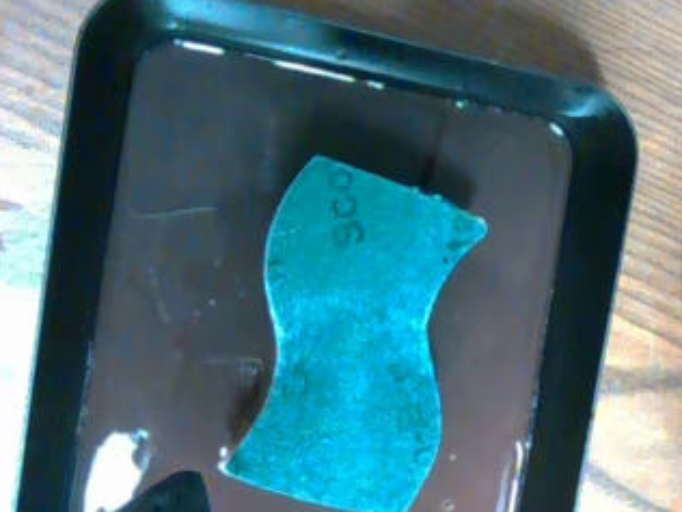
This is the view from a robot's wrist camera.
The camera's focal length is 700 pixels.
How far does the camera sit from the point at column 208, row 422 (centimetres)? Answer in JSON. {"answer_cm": 27.5}
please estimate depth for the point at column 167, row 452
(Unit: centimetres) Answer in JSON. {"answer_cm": 27.4}
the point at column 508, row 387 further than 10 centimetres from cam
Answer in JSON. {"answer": true}
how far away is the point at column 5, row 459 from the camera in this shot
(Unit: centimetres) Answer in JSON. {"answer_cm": 27.1}
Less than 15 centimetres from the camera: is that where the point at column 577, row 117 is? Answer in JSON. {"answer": false}
